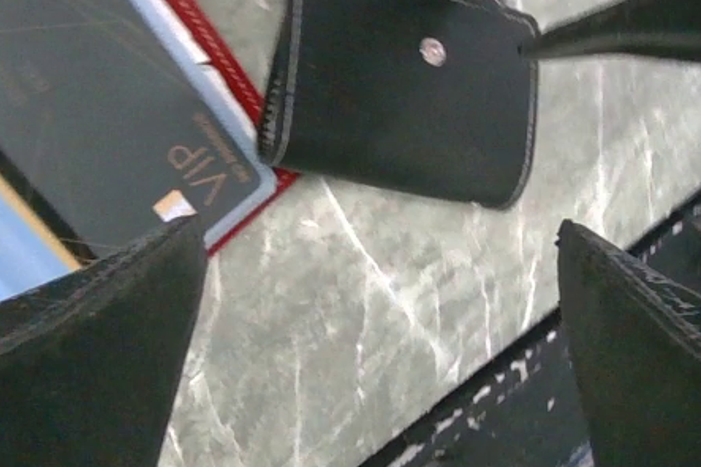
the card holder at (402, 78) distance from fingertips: 85 millimetres
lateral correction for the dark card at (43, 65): Left
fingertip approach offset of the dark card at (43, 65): 48 millimetres
